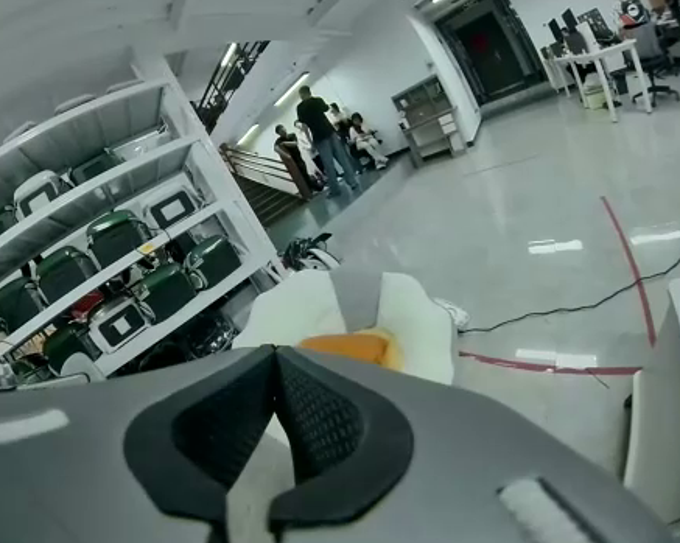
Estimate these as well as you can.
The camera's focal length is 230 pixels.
whether the pillow seen at x=347, y=346 is farther from the viewer than the spot at x=302, y=251 nope
In terms of depth, which comes first from the camera: the spot at x=301, y=55 or the spot at x=167, y=206? the spot at x=167, y=206
I need to know which of the spot at x=140, y=75 and the spot at x=352, y=143 is farther from the camera. the spot at x=352, y=143
